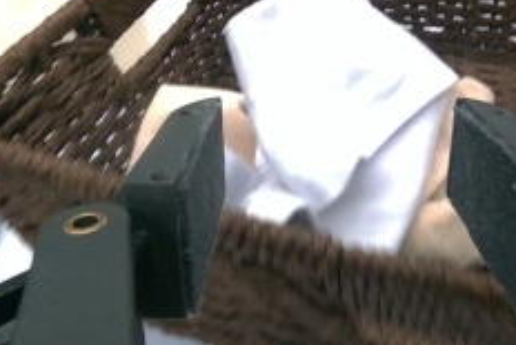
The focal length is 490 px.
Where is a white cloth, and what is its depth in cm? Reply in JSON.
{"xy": [343, 81], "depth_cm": 21.3}
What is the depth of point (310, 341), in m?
0.179
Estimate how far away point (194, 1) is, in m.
0.301
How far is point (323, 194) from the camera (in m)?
0.183
